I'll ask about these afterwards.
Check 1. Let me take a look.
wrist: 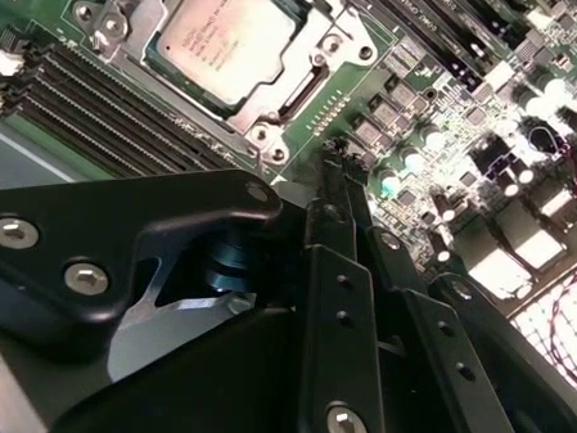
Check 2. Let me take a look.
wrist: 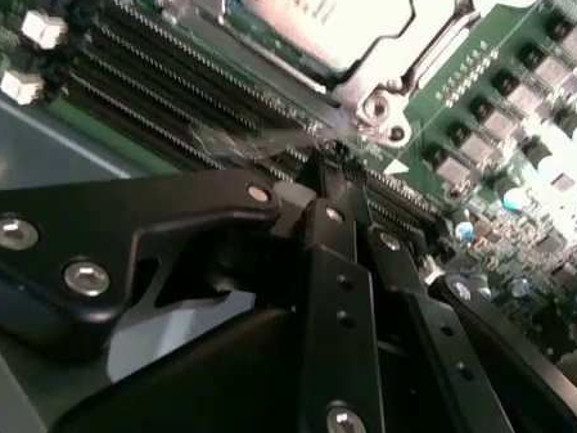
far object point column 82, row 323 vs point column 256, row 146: point column 256, row 146
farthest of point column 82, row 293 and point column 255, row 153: point column 255, row 153
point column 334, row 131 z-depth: 0.169 m
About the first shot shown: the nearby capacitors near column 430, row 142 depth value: 0.208 m
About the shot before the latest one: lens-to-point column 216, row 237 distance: 0.107 m
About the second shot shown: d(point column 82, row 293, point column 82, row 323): 0.004 m
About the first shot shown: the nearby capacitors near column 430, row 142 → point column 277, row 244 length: 0.117 m
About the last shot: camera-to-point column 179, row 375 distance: 0.069 m
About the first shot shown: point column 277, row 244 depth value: 0.115 m
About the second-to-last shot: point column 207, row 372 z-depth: 0.071 m
